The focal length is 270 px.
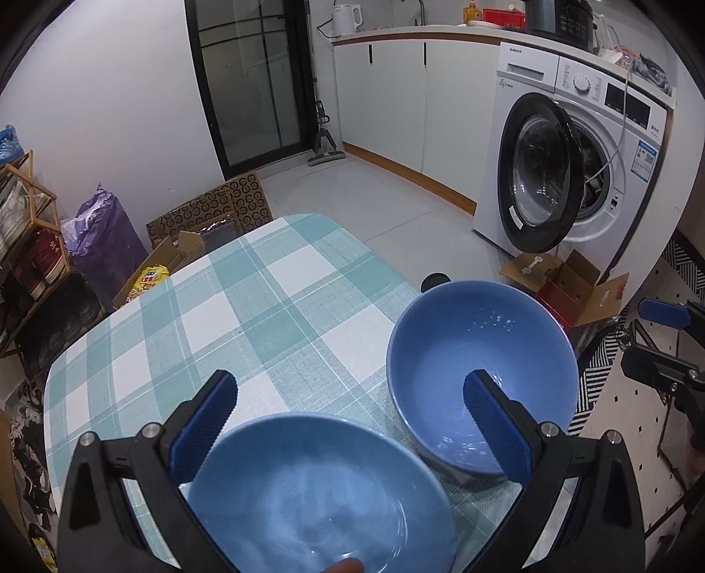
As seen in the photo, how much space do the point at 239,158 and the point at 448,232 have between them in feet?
4.368

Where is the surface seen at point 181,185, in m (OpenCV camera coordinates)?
(-0.640, -0.404, 0.822)

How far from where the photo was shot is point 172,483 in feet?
0.143

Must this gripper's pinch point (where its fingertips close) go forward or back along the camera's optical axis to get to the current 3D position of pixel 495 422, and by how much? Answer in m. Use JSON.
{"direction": "back", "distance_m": 0.050}

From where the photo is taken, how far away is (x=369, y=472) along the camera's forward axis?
0.556ft

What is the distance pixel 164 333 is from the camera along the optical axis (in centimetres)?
31.9

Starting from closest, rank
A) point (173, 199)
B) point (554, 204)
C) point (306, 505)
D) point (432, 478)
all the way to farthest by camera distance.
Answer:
point (432, 478)
point (306, 505)
point (554, 204)
point (173, 199)

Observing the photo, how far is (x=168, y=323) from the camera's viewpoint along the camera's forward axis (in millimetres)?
329

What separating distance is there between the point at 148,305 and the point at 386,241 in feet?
3.037

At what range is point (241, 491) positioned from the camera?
15.2 centimetres

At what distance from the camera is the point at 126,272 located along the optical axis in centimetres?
62.4

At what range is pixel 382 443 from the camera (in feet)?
0.452

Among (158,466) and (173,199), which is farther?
(173,199)

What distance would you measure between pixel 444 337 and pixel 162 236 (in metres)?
1.012

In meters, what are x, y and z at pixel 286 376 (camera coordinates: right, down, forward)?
(-0.069, 0.090, 0.276)

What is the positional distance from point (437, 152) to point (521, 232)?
2.268ft

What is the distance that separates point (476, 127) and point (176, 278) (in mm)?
1165

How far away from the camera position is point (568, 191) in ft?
1.386

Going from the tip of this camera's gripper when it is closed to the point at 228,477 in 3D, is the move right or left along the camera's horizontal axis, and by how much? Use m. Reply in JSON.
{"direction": "left", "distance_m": 0.087}

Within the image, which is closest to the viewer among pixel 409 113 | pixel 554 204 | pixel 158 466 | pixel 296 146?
pixel 158 466

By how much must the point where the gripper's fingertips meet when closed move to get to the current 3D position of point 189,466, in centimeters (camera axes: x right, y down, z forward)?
(-5.0, 2.0, -7.0)

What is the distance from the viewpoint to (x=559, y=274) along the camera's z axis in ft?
2.536

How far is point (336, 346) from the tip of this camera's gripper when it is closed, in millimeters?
169

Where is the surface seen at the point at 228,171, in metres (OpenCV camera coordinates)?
(-0.772, -0.766, 1.470)

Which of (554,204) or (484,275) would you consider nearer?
(554,204)

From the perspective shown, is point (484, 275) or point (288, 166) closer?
point (484, 275)

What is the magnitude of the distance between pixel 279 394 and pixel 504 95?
103.7 cm
